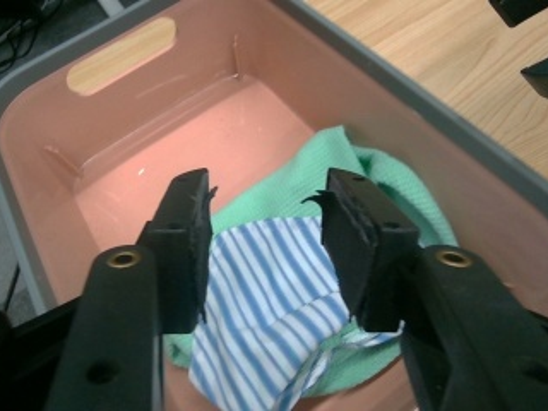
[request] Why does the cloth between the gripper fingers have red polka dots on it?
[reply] It doesn't have red polka dots; it has blue and white stripes.
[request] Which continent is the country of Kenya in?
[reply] Kenya is in Africa.
[request] What's the depth of point (177, 16) in this frame, in mm?
[reply] 244
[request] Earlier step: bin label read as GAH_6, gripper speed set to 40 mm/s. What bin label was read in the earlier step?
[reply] The bin label was read as GAH_6.
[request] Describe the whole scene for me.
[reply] A black two-fingered gripper reaches into a pinkish-brown plastic bin with a grey rim. Inside the bin are a blue-and-white striped cloth and a green cloth, bunched together. A light wood-grain surface is visible beside the bin.
[request] Point (492, 146) vs point (206, 115): is the first one farther from the camera?
[reply] No
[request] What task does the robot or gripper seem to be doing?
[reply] Picking up cloths from a bin
[request] How far do you reckon point (374, 21) is from the blue-and-white striped cloth near (264, 291), in mm?
[reply] 262
[request] The blue-and-white striped cloth near (264, 291) closer than point (192, 291)?
[reply] No
